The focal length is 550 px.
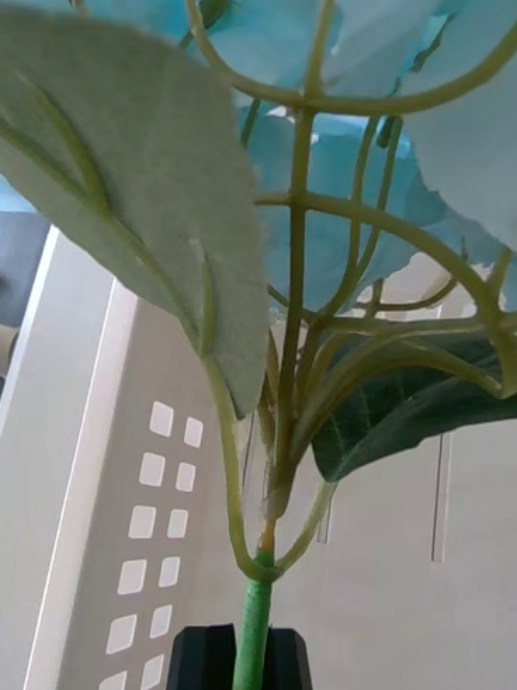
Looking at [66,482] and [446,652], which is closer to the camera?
[446,652]

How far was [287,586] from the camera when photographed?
11.60 inches

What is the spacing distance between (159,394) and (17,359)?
17.5 centimetres

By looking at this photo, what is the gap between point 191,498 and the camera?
12.15 inches

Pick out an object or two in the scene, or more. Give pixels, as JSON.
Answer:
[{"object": "green stem", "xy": [250, 649]}]

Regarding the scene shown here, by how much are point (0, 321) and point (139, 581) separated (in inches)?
43.90

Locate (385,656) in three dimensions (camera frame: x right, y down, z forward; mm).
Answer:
(65, 160, 275)

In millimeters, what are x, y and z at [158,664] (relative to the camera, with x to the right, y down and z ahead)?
(-52, 166, 277)

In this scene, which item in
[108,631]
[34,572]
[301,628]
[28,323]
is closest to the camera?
[108,631]

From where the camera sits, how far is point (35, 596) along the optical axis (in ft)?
1.095

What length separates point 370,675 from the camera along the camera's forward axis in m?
0.274

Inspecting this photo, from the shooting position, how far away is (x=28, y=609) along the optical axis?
332 millimetres

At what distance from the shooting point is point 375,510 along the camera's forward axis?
29.8cm

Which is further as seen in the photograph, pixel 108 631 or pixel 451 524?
pixel 451 524

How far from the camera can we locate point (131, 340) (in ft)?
0.816

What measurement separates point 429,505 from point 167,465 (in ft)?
0.461

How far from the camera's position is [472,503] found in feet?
0.945

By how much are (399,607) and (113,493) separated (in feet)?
0.527
